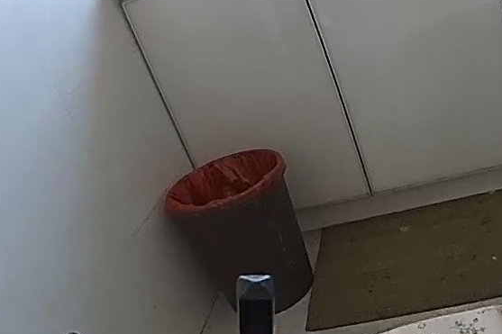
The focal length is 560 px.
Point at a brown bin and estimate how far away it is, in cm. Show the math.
Location: (234, 212)
Endpoints: (193, 248), (297, 221)
Size in the image = sqrt((297 - 193)^2 + (248 - 221)^2) = 107 px
True size: about 22.2 cm
Depth = focal length * true size / size in the image = 560 * 22.2 / 107 = 116.2 cm
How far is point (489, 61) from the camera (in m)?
1.069
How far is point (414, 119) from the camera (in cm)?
118.0
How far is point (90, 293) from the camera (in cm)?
91.7
